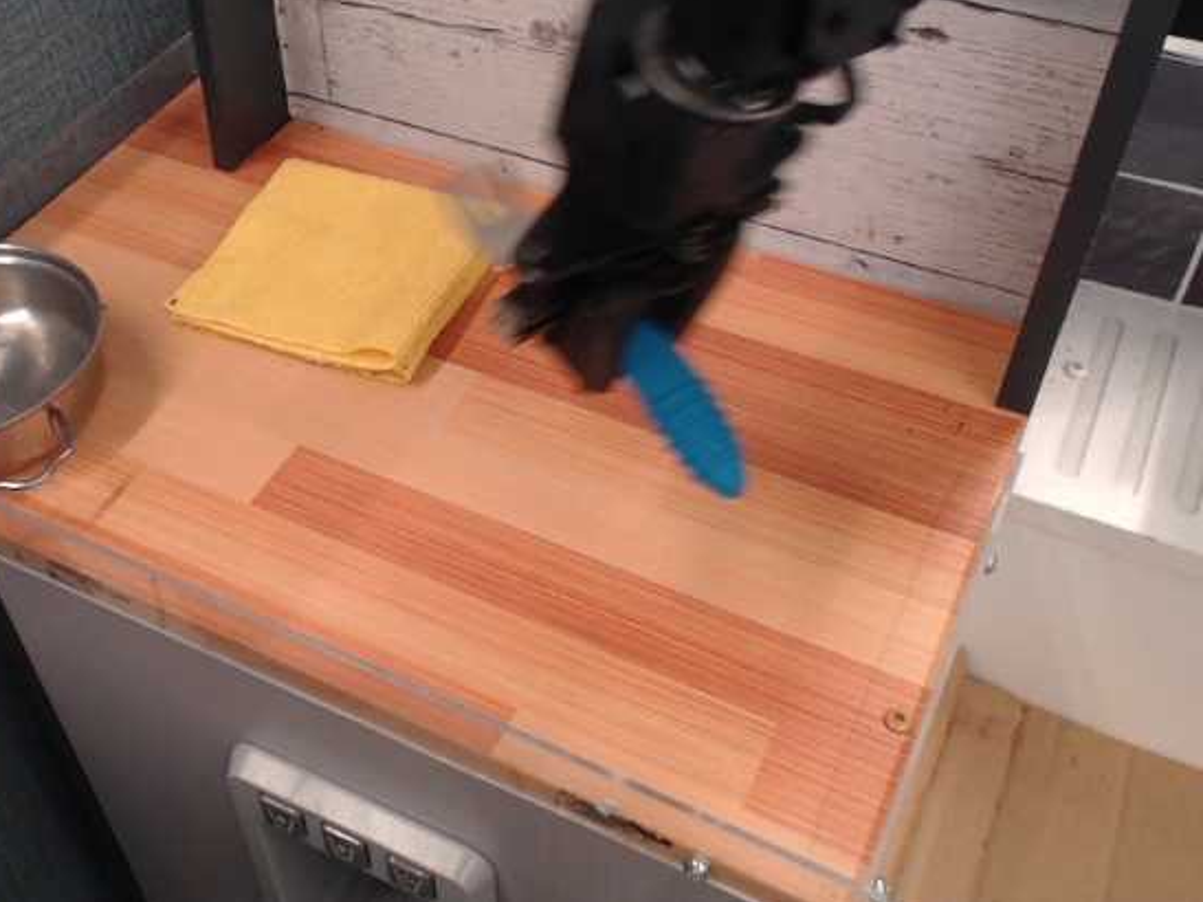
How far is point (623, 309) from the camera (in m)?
0.360
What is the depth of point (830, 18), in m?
0.290
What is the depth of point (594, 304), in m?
0.360
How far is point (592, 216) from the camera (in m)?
0.344
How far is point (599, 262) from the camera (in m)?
0.351
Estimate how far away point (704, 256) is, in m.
0.382
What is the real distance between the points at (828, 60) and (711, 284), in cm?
9.8
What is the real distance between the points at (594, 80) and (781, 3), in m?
0.064
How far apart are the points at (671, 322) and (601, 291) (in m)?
0.059
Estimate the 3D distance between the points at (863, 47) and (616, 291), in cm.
8.6
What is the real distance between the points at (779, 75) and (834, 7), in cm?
2.9
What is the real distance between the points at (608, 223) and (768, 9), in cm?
7.3
